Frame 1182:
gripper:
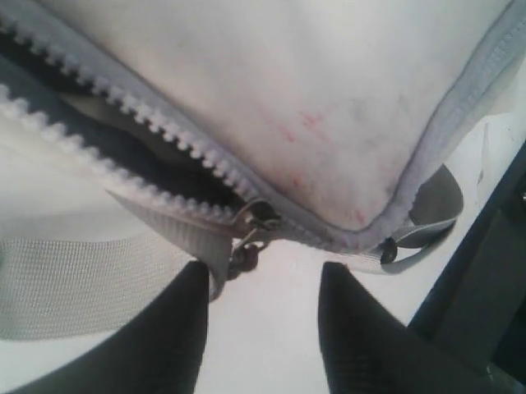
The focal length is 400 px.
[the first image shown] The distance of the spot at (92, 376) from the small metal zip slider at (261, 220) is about 5.8 cm.
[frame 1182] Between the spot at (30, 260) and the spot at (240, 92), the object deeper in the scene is the spot at (30, 260).
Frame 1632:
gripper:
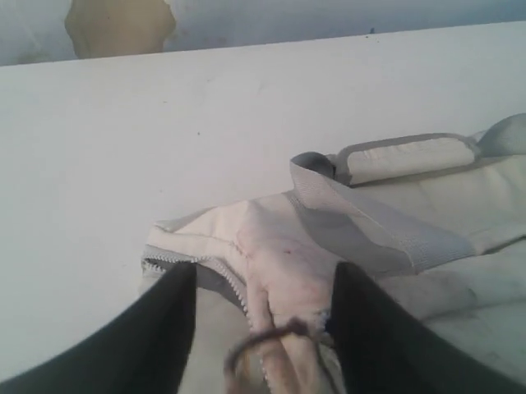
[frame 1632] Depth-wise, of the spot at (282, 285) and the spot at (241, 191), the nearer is the spot at (282, 285).
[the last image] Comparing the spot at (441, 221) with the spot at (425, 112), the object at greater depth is the spot at (425, 112).
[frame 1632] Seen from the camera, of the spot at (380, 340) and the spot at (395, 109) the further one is the spot at (395, 109).
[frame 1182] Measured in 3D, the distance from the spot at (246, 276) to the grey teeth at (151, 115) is 14.5 cm.
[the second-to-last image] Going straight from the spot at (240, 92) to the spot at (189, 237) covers 4.2 cm.
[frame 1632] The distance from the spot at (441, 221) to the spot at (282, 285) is 17.7 cm.
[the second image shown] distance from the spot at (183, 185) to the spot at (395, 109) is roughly 22.9 cm
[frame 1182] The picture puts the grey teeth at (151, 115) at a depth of 9.7 cm.
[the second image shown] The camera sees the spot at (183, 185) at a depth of 35.8 cm.
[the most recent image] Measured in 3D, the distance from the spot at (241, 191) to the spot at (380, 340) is 27.9 cm.
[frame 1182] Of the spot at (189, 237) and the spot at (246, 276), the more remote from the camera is the spot at (246, 276).
